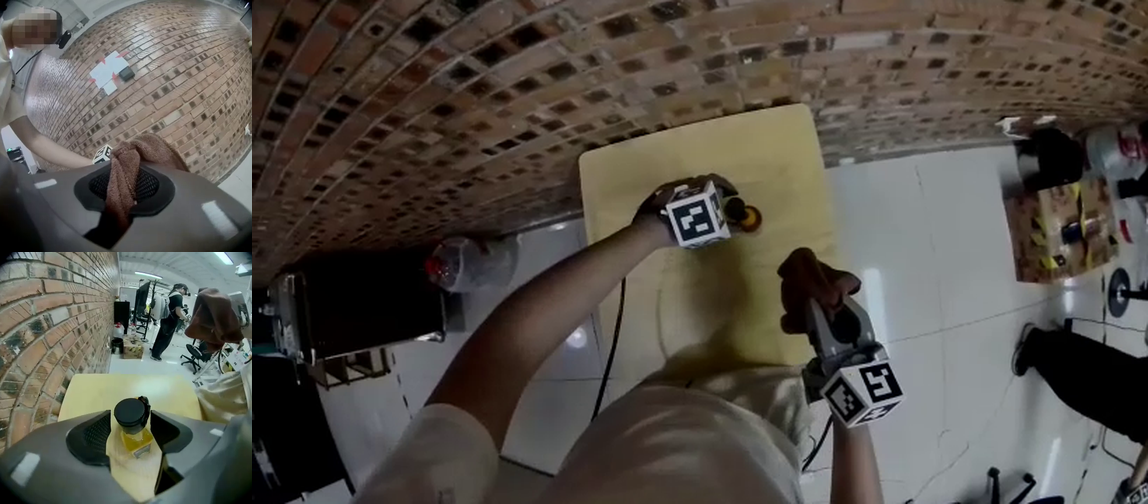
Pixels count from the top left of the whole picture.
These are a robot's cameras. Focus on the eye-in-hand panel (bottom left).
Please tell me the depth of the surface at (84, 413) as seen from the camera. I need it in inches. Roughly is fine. 9 inches.
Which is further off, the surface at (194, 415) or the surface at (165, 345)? The surface at (165, 345).
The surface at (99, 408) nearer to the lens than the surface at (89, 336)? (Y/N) Y.
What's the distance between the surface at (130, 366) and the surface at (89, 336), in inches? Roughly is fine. 40 inches.
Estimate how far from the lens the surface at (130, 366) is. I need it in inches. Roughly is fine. 56 inches.
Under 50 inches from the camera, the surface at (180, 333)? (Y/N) N.
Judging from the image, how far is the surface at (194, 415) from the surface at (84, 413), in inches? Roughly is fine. 17 inches.
